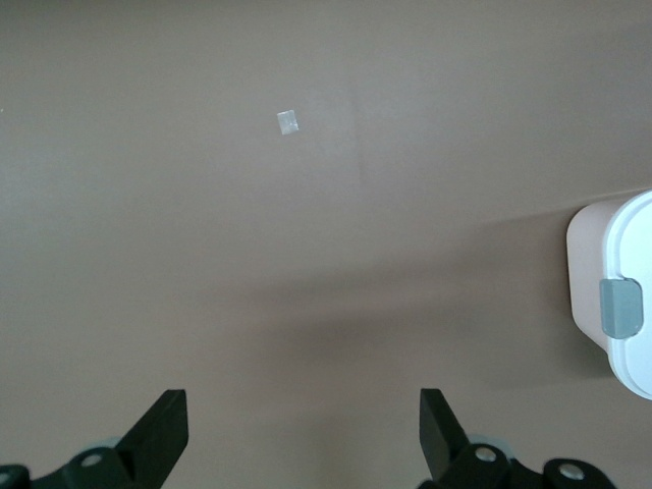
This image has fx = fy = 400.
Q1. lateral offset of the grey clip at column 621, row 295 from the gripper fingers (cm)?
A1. Probably 31.3 cm right.

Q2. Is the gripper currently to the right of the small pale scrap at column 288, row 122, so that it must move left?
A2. yes

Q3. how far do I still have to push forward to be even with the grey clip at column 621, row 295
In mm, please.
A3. That'd be 241 mm.

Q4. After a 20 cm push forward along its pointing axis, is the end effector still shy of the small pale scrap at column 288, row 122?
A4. yes

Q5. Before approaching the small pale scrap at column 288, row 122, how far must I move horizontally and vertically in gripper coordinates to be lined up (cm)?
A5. Move 4.5 cm left and 20.0 cm up.

